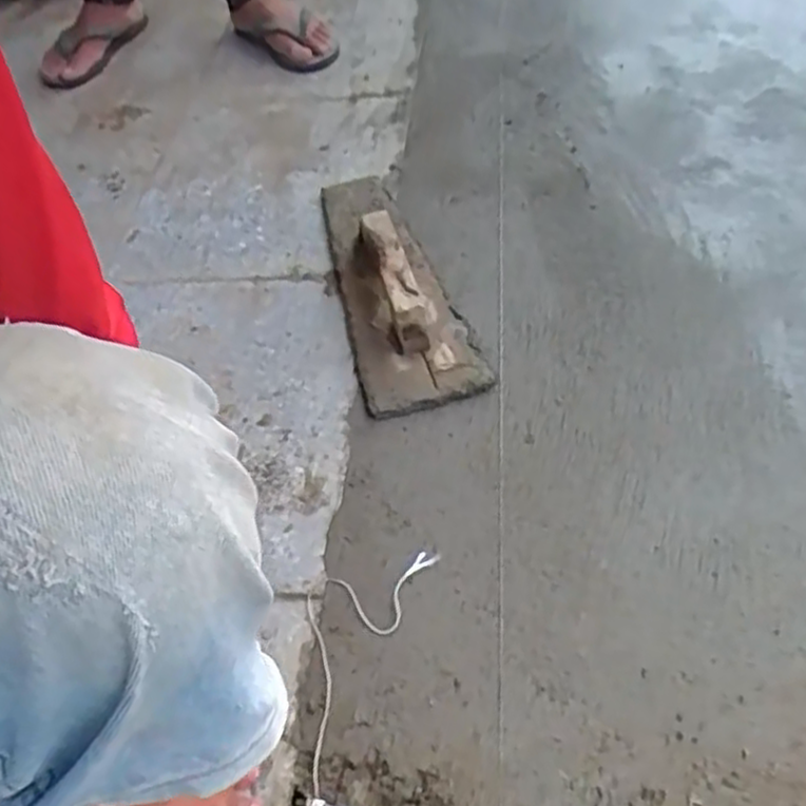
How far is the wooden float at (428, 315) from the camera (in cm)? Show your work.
Opposite edges: (371, 177), (434, 407)
Actual size ≈ 25.9 cm
Apparent size = √((434 - 371)² + (407 - 177)²) = 238 px
Focal length ≈ 790 px
Depth = focal length × actual size / apparent size = 790 × 25.9 / 238 = 86.0 cm
